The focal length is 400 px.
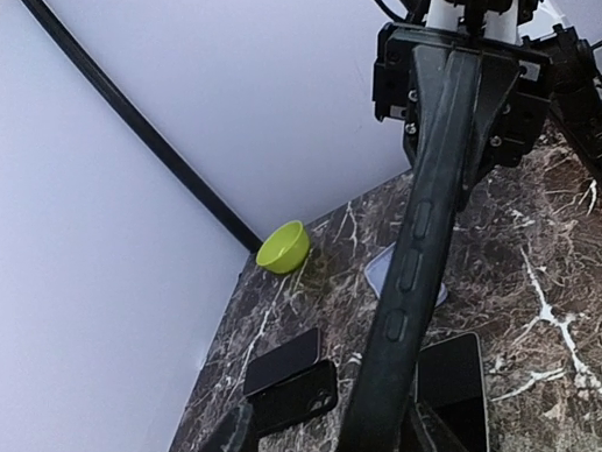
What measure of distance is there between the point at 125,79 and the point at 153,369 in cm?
62.6

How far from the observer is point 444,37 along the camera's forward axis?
0.18 m

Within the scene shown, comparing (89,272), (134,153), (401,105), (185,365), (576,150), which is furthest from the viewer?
(134,153)

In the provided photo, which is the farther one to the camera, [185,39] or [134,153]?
[134,153]

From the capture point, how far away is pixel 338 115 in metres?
0.77

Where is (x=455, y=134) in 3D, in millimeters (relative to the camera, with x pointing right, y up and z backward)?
(44, 26, -107)

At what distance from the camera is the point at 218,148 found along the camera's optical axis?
883mm

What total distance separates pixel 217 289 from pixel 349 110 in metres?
0.48

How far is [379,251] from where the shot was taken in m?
0.60

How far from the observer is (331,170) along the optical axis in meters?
0.85

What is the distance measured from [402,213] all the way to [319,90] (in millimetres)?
297

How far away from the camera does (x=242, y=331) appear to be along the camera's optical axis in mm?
708

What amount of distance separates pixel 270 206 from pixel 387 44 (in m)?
0.78

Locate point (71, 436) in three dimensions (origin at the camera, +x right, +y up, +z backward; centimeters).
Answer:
(-35.7, -32.7, -49.3)

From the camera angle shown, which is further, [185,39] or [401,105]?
[185,39]

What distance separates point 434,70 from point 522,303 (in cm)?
29.1

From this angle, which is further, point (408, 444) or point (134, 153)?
point (134, 153)

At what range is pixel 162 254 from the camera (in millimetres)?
798

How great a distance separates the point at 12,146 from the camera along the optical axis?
1.975 feet

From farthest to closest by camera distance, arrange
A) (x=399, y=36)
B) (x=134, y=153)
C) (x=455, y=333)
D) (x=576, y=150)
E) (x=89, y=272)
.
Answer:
(x=134, y=153)
(x=89, y=272)
(x=576, y=150)
(x=455, y=333)
(x=399, y=36)

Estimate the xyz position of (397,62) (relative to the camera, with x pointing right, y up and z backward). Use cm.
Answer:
(5.0, 8.5, -19.2)

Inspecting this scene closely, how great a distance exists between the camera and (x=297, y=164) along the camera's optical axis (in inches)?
34.11

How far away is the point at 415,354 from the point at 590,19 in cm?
78.5
